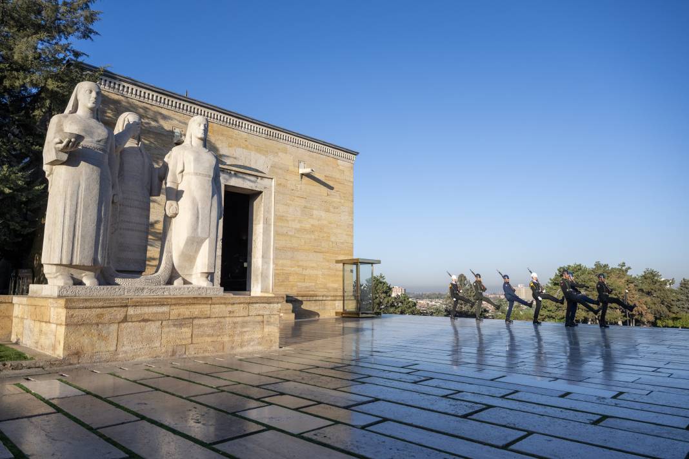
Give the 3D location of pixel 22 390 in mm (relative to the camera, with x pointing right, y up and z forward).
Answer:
(-2861, -1432, 3859)

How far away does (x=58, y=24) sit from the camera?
1251 centimetres

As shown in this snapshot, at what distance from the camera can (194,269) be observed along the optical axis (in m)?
6.68

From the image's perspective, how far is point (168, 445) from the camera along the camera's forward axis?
2.54 meters

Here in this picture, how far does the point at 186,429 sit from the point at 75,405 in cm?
122

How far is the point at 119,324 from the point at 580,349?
286 inches

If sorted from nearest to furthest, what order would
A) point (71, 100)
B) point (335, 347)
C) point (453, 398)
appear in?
point (453, 398) → point (71, 100) → point (335, 347)

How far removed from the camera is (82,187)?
5.44m

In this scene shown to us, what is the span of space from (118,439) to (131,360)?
10.2 ft

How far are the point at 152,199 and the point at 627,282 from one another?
4193cm

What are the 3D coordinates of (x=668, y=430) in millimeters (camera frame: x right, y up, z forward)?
(2224, -1379, 2977)

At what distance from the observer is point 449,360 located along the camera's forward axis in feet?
19.7

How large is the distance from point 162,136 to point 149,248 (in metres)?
3.36

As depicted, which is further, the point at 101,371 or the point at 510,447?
the point at 101,371

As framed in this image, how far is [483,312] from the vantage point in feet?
108

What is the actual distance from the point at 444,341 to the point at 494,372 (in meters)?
3.31

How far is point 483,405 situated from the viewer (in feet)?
11.6

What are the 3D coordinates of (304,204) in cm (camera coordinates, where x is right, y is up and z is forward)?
(-153, 98, 1675)

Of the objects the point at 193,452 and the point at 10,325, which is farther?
the point at 10,325

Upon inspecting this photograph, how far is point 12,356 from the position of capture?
4.98 meters

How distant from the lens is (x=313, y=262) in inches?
657

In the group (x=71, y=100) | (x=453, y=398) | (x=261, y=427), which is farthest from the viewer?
(x=71, y=100)

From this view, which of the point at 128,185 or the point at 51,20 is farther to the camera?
the point at 51,20
